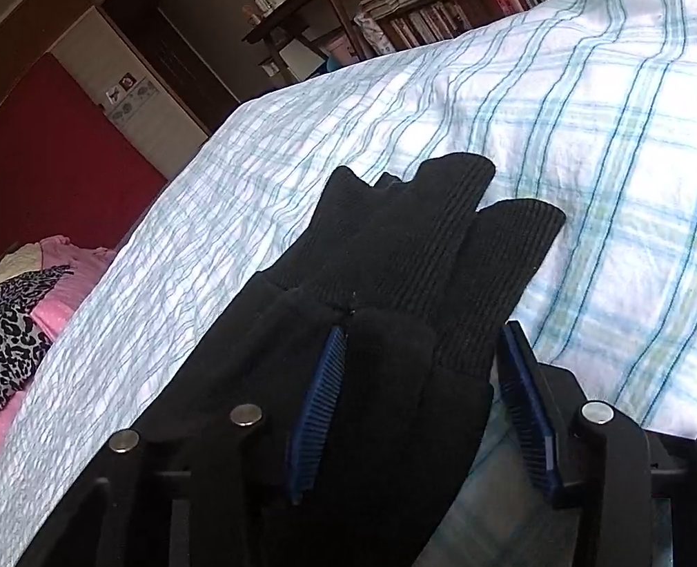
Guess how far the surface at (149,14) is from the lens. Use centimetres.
Its depth is about 424.4 centimetres.
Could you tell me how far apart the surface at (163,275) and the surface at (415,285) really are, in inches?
The distance is about 17.1 inches.
